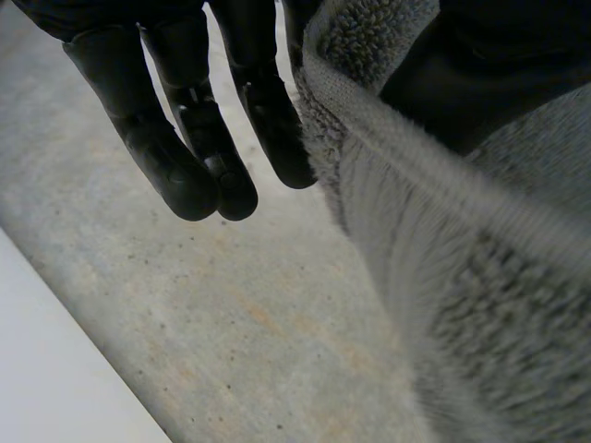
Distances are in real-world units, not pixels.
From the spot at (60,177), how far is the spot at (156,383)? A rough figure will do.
About 16 inches apart.
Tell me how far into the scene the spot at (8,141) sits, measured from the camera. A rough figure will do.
Maybe 27 inches.
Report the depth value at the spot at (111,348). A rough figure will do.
22 inches, roughly.
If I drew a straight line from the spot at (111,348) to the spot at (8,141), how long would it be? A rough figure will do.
It comes to 18 inches.
